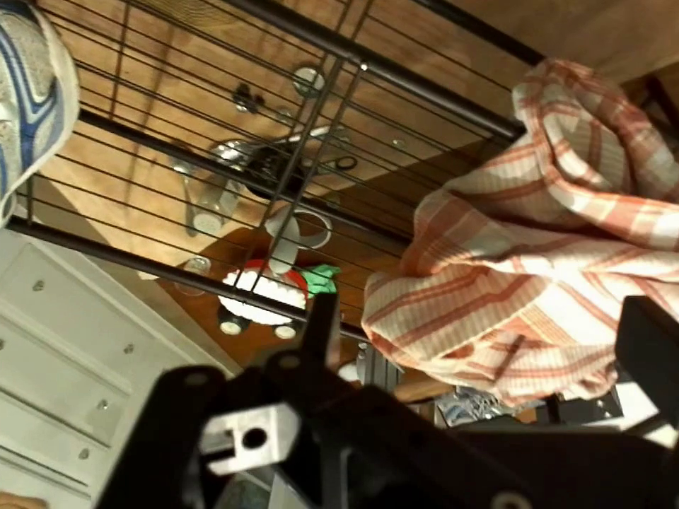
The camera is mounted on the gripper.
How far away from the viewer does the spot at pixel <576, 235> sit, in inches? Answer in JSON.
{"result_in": 16.2}
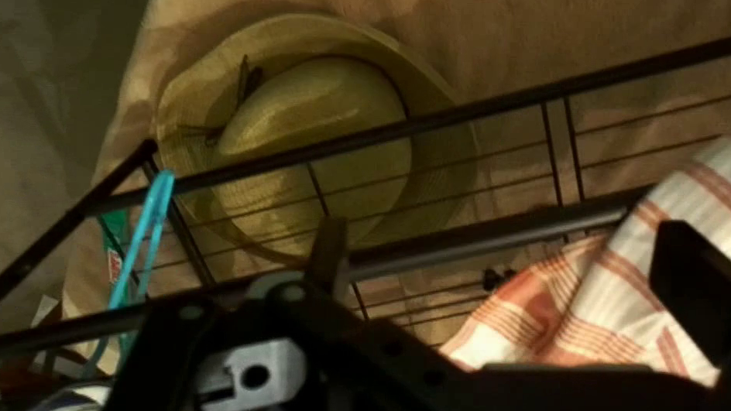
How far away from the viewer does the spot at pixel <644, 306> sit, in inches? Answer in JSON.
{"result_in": 10.6}
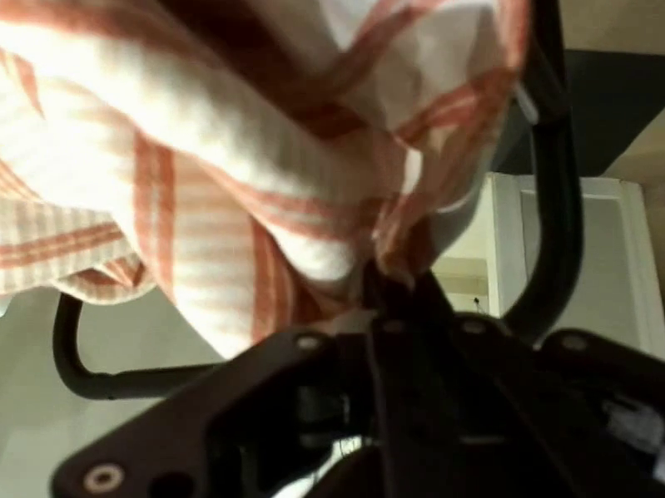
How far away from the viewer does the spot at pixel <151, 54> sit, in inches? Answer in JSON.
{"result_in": 4.4}
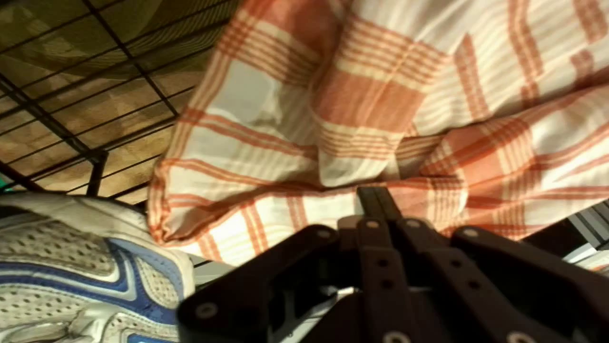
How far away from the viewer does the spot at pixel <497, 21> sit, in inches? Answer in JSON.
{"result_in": 5.8}
